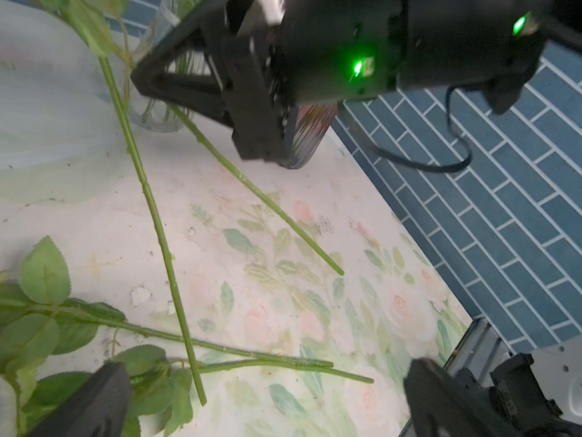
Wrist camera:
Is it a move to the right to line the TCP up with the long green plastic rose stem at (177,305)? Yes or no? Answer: no
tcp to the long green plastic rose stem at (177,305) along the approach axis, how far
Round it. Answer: 16 cm
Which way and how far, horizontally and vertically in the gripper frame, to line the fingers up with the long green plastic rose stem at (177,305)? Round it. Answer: left: 9 cm, down: 14 cm
